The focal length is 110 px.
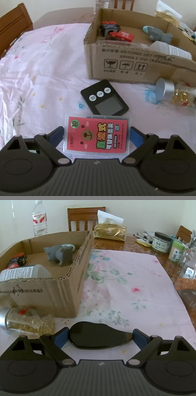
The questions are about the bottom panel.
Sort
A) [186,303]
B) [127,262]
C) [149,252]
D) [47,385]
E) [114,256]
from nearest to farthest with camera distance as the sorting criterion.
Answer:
[47,385] < [186,303] < [127,262] < [114,256] < [149,252]

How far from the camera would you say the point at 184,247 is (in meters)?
0.28

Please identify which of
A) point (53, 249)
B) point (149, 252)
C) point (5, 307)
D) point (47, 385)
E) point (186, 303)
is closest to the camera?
point (47, 385)

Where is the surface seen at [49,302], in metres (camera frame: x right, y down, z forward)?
(-0.063, 0.005, 0.136)

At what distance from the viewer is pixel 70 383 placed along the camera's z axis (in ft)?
0.12

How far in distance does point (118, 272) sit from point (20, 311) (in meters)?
0.21

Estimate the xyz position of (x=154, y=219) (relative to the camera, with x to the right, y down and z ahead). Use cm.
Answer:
(63.0, -91.2, 92.9)

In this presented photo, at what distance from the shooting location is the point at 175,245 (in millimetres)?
296

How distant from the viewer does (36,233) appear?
1.258ft

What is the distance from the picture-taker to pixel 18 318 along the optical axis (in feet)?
0.40

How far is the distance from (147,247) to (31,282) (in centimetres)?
44.5

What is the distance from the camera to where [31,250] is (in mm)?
313

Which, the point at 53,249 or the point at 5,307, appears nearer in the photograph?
the point at 5,307

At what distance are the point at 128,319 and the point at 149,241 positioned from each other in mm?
430

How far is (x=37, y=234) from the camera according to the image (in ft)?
1.27

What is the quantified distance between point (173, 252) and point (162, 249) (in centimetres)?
5.2

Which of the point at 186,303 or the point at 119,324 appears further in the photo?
the point at 186,303

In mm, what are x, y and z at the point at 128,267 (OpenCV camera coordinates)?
(77, -78, 273)

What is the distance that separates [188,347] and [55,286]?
0.459 ft

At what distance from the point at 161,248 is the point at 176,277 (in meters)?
0.16

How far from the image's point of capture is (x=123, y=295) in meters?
0.21

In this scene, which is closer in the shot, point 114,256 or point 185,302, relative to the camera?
point 185,302

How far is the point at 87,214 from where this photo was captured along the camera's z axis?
0.90 meters
